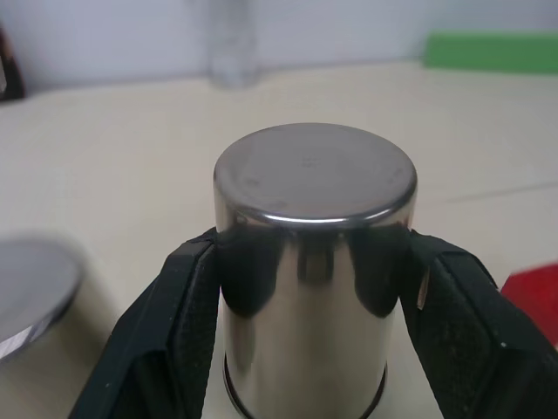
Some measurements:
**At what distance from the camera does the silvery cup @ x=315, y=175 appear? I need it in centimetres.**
I'd estimate 8.4 cm.

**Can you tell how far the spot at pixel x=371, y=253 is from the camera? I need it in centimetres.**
Looks like 7.3 cm.

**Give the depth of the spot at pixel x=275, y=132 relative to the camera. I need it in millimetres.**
That's 107 mm.

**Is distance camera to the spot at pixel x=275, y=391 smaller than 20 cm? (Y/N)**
Y

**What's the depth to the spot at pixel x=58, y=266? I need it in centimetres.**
9.1 cm from the camera.

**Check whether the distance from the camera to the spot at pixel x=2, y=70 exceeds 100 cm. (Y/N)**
N

